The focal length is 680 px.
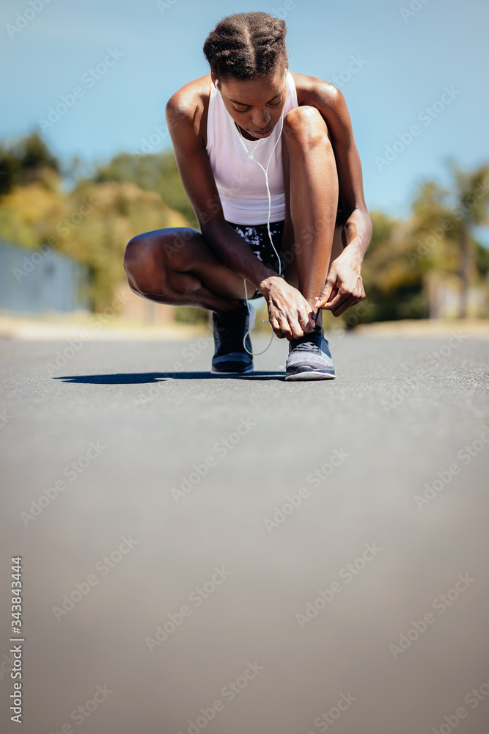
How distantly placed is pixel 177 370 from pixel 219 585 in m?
2.39

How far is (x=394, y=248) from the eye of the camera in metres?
21.1

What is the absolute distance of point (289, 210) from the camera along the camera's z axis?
9.26 feet

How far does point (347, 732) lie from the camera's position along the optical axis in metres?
1.00

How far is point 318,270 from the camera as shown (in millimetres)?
2588

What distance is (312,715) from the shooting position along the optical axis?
1.00 m

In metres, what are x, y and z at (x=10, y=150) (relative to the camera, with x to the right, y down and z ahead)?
(-10.11, -9.37, 29.31)

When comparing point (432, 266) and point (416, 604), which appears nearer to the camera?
point (416, 604)

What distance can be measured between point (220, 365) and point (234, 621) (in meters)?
2.12

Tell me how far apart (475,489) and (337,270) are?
1260 mm

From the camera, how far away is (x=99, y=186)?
22.9 meters

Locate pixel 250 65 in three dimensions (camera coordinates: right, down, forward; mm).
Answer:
(20, -1009, 2273)

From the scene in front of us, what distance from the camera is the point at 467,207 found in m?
19.7

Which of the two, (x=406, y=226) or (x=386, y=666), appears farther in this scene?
(x=406, y=226)

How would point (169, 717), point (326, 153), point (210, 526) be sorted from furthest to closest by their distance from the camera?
point (326, 153), point (210, 526), point (169, 717)

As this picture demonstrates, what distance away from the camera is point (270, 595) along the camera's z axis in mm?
1098

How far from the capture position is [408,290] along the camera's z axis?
21.4m

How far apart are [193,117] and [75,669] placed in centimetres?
223

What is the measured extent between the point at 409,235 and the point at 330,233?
1938 cm

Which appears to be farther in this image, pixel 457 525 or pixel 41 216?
pixel 41 216

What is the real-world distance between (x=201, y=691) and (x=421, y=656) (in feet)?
1.12

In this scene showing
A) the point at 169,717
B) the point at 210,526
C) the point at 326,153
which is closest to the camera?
the point at 169,717

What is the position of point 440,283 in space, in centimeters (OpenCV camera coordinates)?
(604, -257, 2091)
